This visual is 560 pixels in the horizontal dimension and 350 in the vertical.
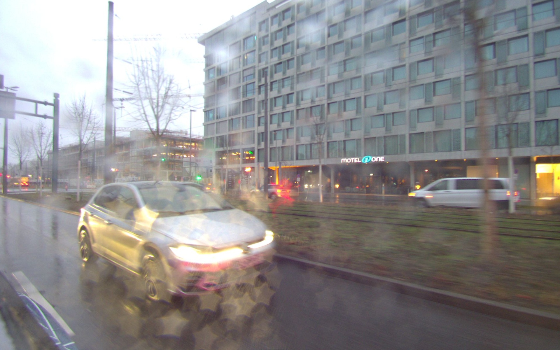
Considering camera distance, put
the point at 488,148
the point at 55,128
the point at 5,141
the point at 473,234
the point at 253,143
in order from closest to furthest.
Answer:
the point at 473,234, the point at 55,128, the point at 488,148, the point at 5,141, the point at 253,143

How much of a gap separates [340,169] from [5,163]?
4258 cm

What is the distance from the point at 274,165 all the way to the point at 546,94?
34.2 metres

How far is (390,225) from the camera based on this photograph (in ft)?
28.1

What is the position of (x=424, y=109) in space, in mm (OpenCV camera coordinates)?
(17546, -7375, 34359)

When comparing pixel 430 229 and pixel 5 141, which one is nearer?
pixel 430 229

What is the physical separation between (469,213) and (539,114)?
945 inches

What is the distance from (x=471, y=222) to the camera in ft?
30.4

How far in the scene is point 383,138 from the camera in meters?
37.6

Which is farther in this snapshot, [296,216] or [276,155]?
[276,155]

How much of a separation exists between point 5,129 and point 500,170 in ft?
184

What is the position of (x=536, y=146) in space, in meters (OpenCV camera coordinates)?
(24.76, -2.53, 27.59)

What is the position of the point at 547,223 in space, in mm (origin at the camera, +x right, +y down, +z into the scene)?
(8498, 1512, 9097)

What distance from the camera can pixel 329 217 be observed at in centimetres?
1056

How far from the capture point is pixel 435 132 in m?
33.7

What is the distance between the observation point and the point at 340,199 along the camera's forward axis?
3474cm

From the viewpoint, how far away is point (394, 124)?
3676 cm

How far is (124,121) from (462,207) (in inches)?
654

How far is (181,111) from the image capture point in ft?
37.0

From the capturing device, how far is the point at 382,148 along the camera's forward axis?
37511 mm

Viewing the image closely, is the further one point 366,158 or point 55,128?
point 366,158

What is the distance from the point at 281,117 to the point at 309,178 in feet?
36.6

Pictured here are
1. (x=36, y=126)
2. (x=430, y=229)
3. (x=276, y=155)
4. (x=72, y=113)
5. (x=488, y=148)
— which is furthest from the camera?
(x=276, y=155)
